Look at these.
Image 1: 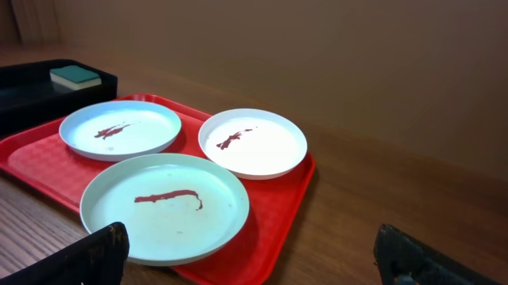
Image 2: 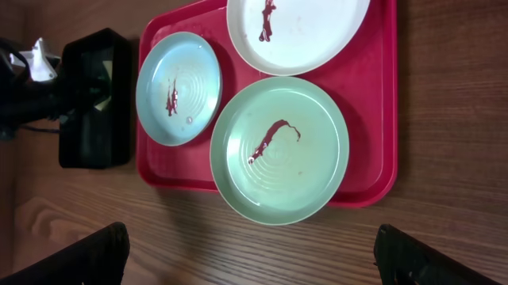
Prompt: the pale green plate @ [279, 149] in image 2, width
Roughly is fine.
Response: 181 millimetres

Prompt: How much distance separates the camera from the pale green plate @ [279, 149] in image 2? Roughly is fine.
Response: 333 millimetres

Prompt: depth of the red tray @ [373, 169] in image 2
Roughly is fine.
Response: 290 millimetres

